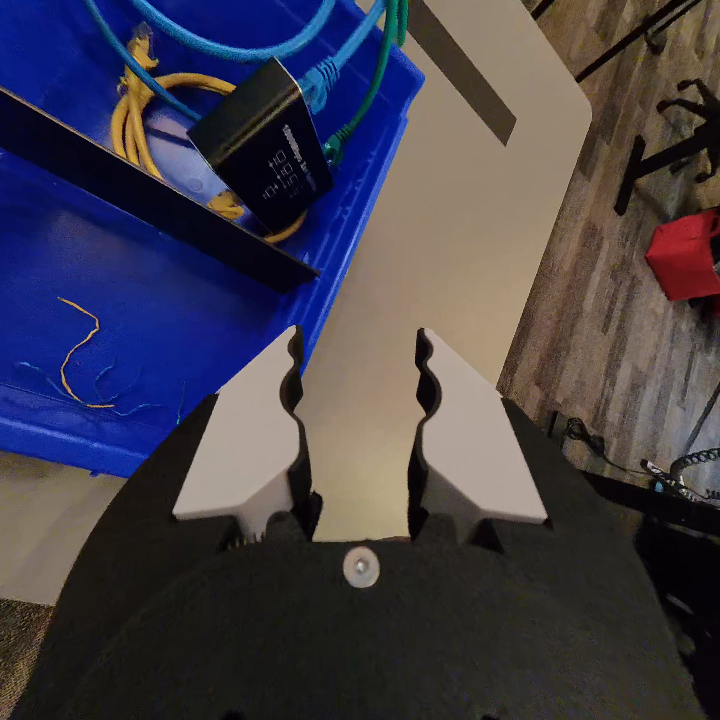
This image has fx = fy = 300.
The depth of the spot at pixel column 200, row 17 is 19.9 cm.
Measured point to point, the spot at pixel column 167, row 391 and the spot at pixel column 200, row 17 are 25.1 cm apart.
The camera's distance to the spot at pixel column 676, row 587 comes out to 166.0 cm.
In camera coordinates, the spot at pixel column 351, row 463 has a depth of 27.5 cm.
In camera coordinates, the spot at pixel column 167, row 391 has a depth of 21.4 cm.
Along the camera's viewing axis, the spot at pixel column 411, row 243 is 31.0 cm out.
